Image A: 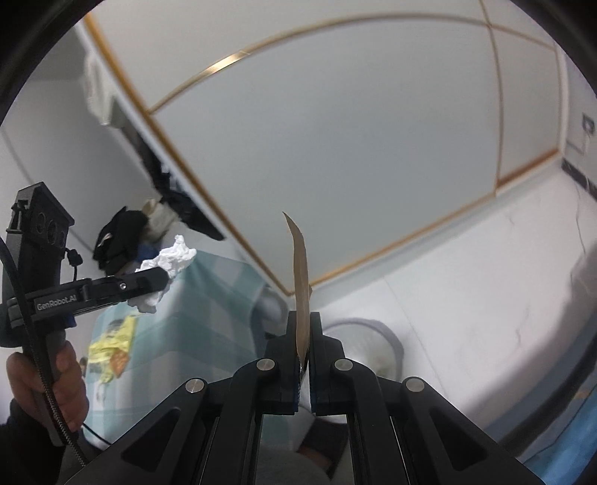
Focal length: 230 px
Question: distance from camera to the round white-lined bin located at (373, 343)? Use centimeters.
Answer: Around 39.8 centimetres

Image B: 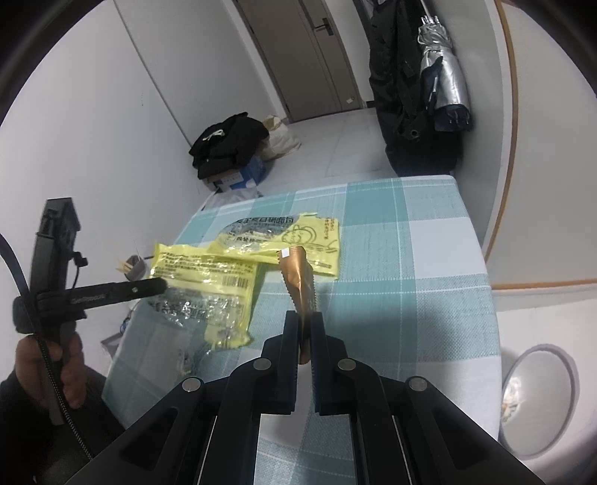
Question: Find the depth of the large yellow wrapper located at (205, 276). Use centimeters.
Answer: Around 21.6 centimetres

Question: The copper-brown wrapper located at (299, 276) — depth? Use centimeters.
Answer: Around 11.7 centimetres

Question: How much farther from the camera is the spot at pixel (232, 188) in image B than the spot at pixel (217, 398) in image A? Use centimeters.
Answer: 135.5 centimetres

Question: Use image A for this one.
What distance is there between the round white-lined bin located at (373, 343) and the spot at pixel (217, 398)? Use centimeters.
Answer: Around 38.6 centimetres

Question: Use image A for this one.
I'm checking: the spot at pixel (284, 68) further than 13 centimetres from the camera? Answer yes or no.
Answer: Yes

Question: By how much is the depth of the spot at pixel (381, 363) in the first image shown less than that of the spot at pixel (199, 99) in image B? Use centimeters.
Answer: 82.4 centimetres

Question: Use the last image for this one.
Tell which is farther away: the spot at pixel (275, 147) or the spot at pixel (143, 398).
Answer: The spot at pixel (275, 147)

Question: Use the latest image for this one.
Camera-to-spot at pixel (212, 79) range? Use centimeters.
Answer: Around 126.1 centimetres

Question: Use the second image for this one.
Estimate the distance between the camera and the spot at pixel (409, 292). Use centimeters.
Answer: Around 17.1 centimetres

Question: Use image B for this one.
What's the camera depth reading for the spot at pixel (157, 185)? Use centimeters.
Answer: Around 100.8 centimetres

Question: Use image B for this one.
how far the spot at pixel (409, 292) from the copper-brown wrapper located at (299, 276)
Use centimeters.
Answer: Around 10.4 centimetres

